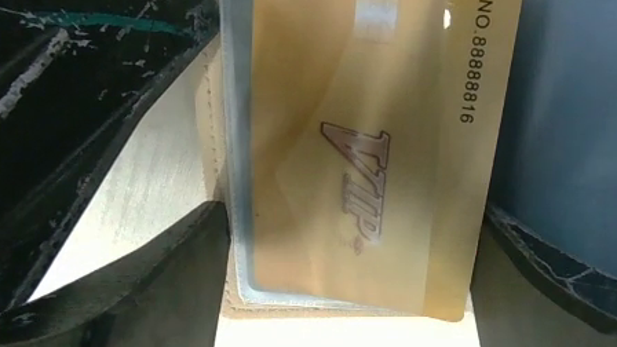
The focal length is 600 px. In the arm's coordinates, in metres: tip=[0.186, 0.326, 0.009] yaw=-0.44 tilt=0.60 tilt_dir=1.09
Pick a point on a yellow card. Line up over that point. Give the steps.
Yellow card: pixel (384, 33)
Spot straight below the gripper: (344, 209)
Gap right in the picture ≈ 0.008 m
Gap up in the picture ≈ 0.045 m
Picture right, in the arm's axes = (cos(yaw), sin(yaw)) = (cos(-0.44), sin(-0.44)) = (0.905, -0.426)
Picture up, in the arm's axes = (-sin(yaw), cos(yaw)) = (0.426, 0.905)
Move = gap right × picture right + gap up × picture up = 0.008 × (0.905, -0.426) + 0.045 × (0.426, 0.905) = (0.026, 0.037) m
Goal = tip + move = (0.186, 0.326) + (0.026, 0.037) = (0.212, 0.363) m
Distance to move = √(0.026² + 0.037²) = 0.045 m
Lined up before the move (within 0.02 m)? 0.045 ≥ 0.02, so no
